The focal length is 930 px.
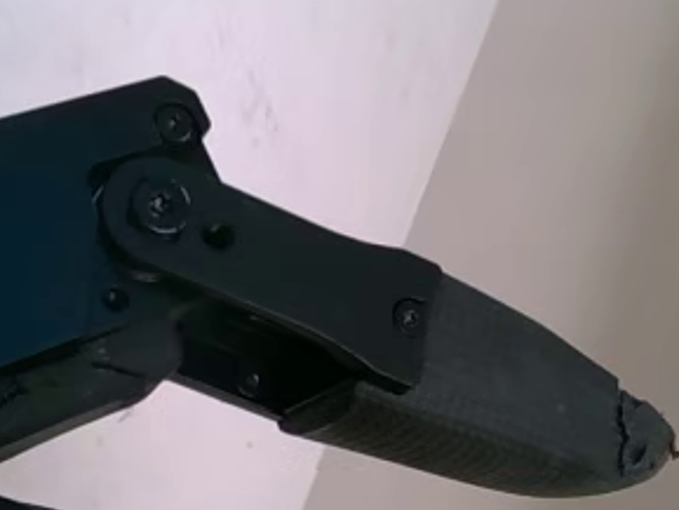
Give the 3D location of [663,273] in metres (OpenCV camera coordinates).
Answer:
(0.158, 0.011, 0.479)

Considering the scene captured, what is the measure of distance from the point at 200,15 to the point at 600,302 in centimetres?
25.6

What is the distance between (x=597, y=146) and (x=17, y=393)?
46.8 cm

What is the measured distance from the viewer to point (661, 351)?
46.3 cm

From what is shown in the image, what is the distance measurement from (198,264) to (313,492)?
394 mm

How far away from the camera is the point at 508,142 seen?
51.9 centimetres

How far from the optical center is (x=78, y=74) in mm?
282

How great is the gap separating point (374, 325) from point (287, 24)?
0.989ft

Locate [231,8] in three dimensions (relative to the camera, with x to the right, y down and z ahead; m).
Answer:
(-0.040, -0.088, 0.343)

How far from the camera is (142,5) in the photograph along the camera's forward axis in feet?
0.993

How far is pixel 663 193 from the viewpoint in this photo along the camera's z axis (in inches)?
19.50

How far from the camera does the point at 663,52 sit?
1.727 ft

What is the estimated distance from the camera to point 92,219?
0.266ft

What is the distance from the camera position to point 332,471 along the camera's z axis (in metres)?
0.461

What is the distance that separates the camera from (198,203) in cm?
8.4

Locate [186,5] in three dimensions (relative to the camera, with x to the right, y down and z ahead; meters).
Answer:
(-0.053, -0.084, 0.322)

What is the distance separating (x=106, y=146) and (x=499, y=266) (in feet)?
1.392
